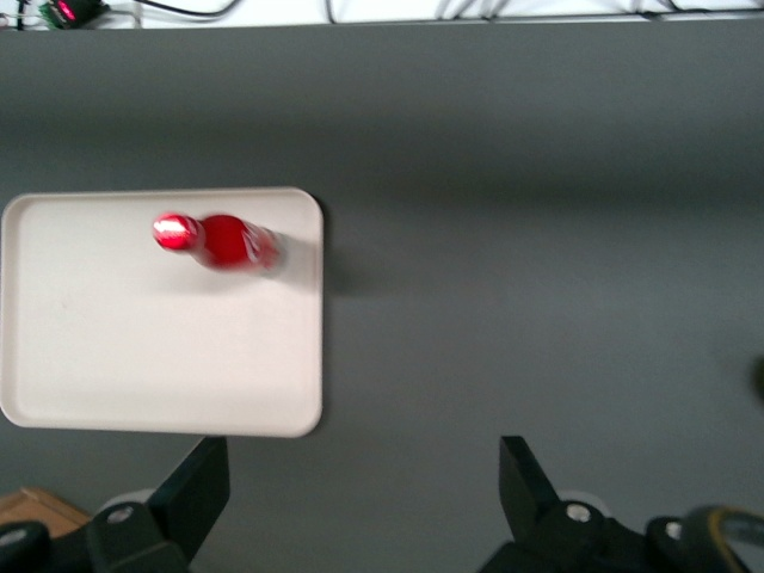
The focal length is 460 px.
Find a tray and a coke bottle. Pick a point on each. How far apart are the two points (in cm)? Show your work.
Tray: pixel (143, 346), depth ≈ 52.0 cm
Coke bottle: pixel (221, 241), depth ≈ 37.3 cm
Gap across the image ≈ 17.7 cm
Depth gap = 52.0 − 37.3 = 14.7 cm
Total distance = √(gap across the image² + depth gap²) = √(17.7² + 14.7²) = 23.0 cm
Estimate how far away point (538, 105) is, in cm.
48.7
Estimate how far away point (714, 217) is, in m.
0.472
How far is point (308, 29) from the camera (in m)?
0.510
